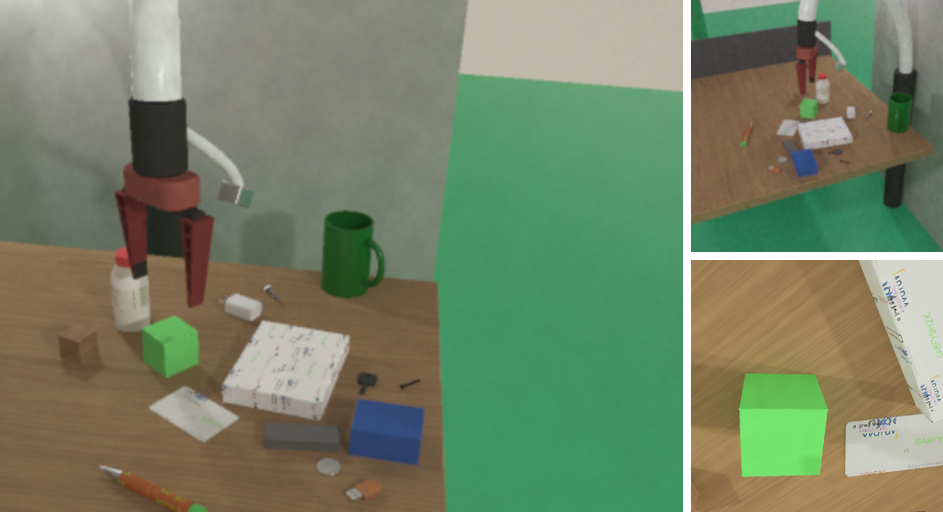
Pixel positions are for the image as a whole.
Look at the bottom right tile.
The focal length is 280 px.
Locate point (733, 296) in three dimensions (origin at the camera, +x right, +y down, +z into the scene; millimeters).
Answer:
(-48, -52, 161)

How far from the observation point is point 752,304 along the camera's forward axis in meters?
0.164

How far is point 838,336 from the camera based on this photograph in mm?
181

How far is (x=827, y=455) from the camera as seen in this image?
0.734ft

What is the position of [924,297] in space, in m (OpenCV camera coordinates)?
(0.056, -0.046, 0.154)

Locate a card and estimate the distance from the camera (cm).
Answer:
(897, 443), 22.8 cm

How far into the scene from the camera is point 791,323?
6.82 inches

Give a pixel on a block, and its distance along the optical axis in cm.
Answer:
[782, 425], 15.0 cm

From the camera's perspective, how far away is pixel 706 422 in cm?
19.4

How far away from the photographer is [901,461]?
23.7cm

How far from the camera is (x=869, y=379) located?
199 mm

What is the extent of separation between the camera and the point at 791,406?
0.150 metres
